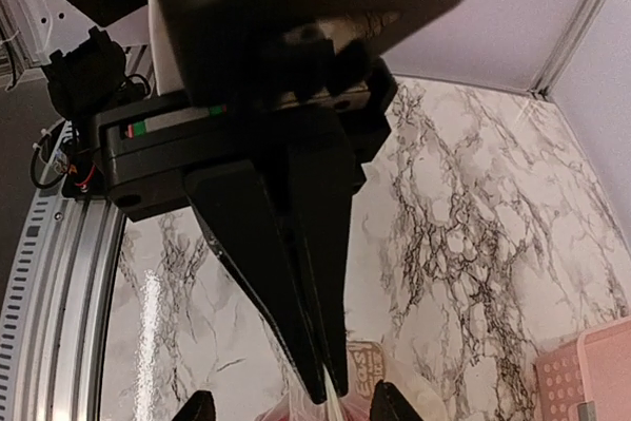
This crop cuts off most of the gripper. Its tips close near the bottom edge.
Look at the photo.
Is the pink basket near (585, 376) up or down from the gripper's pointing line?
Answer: In the tool frame, pointing straight at the pink basket near (585, 376) requires the gripper to move down.
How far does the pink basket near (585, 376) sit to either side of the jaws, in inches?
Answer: Roughly 10.2 in to the right for the pink basket near (585, 376).
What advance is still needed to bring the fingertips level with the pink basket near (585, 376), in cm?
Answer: 7.8 cm ahead.
